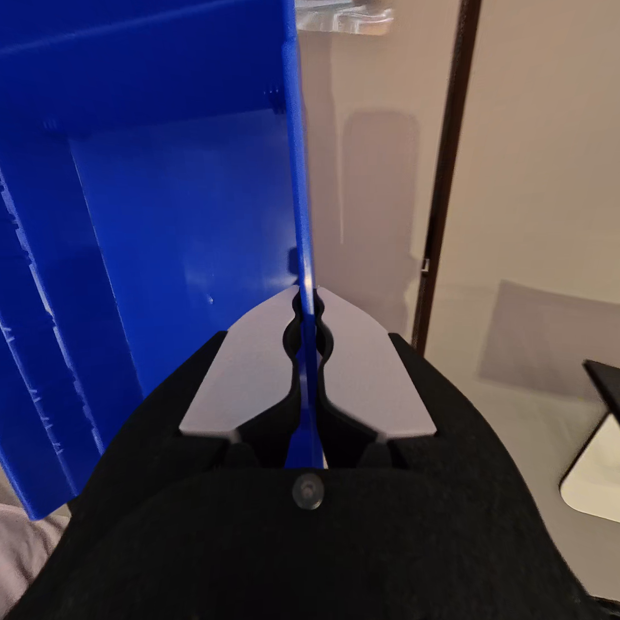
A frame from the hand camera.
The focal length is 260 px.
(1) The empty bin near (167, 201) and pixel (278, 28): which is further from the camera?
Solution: empty bin near (167, 201)
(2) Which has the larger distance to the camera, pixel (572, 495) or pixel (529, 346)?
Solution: pixel (572, 495)
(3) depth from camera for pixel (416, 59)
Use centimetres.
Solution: 15.6
